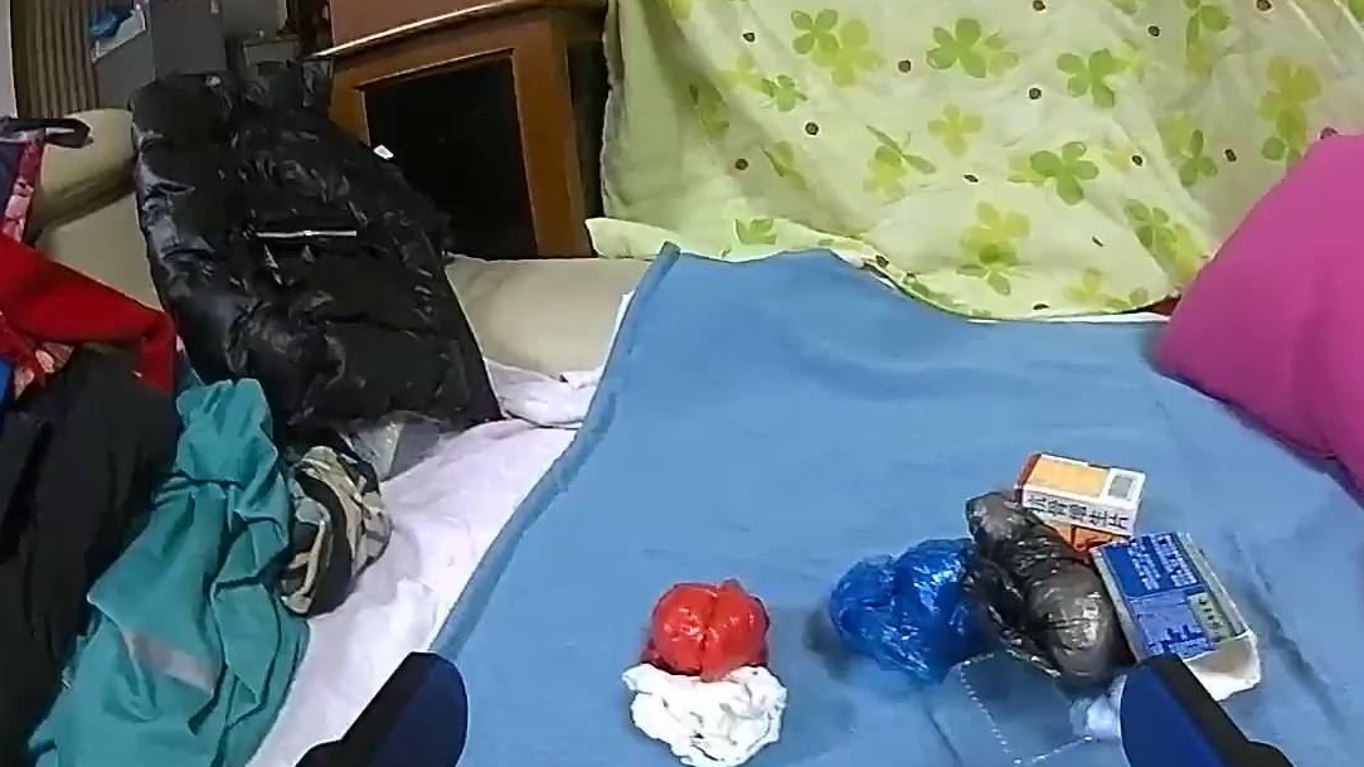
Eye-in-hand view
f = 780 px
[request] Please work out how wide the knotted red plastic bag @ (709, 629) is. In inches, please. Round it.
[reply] ~2 in.
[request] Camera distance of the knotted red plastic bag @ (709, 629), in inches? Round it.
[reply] ~15 in.
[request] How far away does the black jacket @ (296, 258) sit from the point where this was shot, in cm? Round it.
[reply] ~63 cm.
